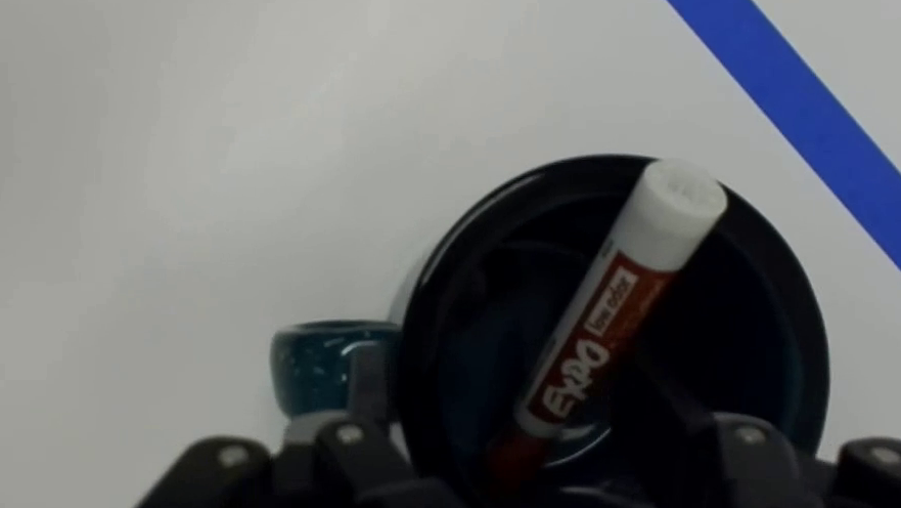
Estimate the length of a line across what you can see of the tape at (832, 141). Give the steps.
True size ≈ 2.2 cm
Edges: (811, 167), (859, 126)
Apparent size = √((859 - 811)² + (167 - 126)²) = 63 px
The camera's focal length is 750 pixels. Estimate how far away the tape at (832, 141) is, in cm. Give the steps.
Distance from the camera = focal length × true size / apparent size = 750 × 2.2 / 63 = 26.2 cm
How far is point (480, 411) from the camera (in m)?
0.216
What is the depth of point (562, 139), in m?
0.262
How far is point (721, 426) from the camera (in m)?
0.127
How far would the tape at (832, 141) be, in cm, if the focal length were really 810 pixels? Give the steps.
Distance from the camera = focal length × true size / apparent size = 810 × 2.2 / 63 = 28.3 cm
